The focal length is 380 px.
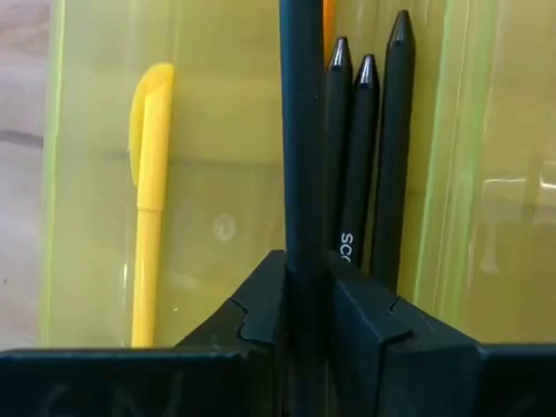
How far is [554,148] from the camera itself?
0.379ft

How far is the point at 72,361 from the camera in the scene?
0.034m

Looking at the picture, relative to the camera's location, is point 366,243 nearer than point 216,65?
Yes

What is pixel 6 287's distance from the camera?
0.225 metres

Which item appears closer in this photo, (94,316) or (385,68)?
(385,68)

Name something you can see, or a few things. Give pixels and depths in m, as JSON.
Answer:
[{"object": "dark pen", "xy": [300, 127], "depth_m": 0.084}, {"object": "black pens", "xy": [367, 162], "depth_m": 0.130}]

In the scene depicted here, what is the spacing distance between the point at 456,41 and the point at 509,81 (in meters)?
0.021

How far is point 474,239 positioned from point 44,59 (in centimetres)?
23.0

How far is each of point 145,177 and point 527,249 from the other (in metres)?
0.146

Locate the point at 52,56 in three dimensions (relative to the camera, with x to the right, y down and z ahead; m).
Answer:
(-0.124, -0.084, 0.204)

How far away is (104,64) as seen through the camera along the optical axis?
18.9 cm

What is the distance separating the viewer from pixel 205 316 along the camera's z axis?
0.167m

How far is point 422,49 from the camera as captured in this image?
127 millimetres

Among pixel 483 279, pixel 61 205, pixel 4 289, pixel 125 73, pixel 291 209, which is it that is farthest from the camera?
pixel 4 289

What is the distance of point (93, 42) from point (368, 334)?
7.83 inches

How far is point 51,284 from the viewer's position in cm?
21.0

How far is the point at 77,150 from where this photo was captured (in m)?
0.198

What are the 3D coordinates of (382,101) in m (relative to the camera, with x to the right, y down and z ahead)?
(0.036, -0.037, 0.130)
